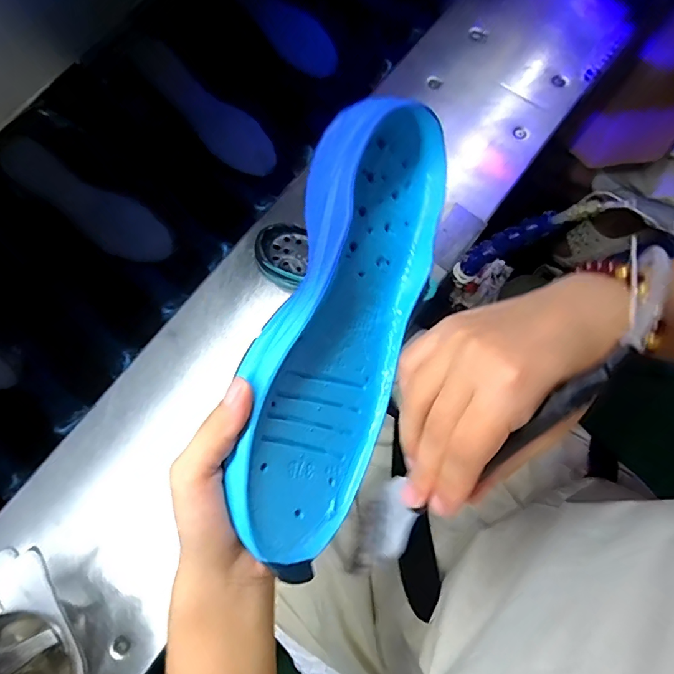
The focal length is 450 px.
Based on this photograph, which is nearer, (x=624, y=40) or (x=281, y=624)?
(x=281, y=624)

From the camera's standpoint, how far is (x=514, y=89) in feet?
2.139

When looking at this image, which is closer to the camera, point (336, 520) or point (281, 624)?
point (336, 520)

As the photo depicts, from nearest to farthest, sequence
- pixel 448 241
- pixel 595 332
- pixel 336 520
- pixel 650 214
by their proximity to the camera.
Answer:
1. pixel 595 332
2. pixel 336 520
3. pixel 448 241
4. pixel 650 214

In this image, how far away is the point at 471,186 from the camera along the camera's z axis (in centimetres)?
61.9

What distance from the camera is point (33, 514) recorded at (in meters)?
0.510

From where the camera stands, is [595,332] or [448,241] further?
[448,241]

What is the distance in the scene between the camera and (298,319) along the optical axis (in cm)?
23.3

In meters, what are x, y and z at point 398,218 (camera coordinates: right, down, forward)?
(0.038, -0.073, 0.280)

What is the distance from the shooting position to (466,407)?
0.644 feet

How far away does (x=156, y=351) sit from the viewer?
0.550 metres

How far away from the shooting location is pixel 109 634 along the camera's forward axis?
19.07 inches

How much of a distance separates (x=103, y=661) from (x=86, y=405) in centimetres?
29.1

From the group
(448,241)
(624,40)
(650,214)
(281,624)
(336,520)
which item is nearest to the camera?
(336,520)

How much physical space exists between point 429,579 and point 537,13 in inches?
31.46

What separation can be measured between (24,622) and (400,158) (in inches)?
22.44

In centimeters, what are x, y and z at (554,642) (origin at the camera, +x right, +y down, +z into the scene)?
(9.6, 13.5, 20.2)

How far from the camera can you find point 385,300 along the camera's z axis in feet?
0.919

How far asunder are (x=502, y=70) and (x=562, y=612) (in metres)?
0.714

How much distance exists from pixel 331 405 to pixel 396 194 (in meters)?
0.134

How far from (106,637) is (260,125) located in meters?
0.661

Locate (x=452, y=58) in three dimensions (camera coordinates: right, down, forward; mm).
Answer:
(167, -403, 657)

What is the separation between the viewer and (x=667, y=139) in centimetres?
72.0
